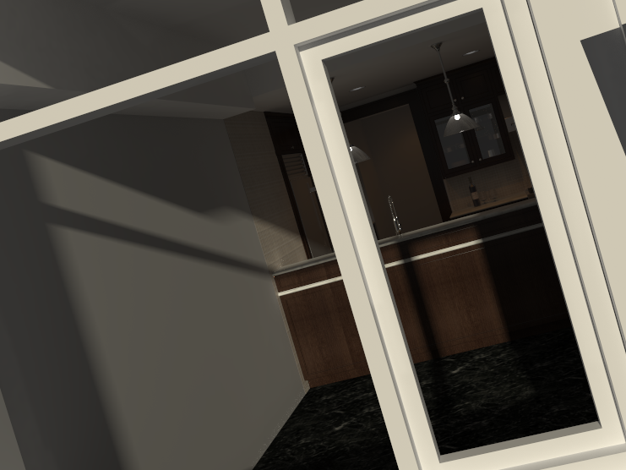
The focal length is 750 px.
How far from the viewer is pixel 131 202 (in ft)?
14.8

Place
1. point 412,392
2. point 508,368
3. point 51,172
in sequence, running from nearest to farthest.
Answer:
1. point 412,392
2. point 51,172
3. point 508,368

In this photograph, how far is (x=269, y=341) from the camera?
6.10 metres

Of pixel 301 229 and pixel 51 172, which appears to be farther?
pixel 301 229

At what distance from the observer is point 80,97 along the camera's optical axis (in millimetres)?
2574

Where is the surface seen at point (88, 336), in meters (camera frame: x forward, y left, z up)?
(3.76, 1.10, -0.50)

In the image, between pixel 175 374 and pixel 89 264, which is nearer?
pixel 89 264

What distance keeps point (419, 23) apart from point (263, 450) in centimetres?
383

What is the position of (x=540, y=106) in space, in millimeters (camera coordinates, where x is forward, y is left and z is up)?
(2258, -703, 398)

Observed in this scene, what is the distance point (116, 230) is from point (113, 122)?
2.39 feet

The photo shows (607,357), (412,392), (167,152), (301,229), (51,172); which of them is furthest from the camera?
(301,229)

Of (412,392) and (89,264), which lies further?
(89,264)

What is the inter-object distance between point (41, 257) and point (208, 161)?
242cm

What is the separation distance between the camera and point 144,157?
4825mm

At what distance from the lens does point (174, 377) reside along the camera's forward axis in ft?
14.7

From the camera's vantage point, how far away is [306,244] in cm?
781

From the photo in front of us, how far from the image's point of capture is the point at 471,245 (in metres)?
6.15

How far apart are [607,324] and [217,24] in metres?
3.75

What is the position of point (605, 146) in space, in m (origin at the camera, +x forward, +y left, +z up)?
(2.19, -0.88, 0.26)

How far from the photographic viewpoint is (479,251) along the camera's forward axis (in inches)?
242

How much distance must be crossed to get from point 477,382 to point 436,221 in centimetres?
770

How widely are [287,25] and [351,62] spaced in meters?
3.81

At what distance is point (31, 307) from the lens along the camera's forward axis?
341 cm
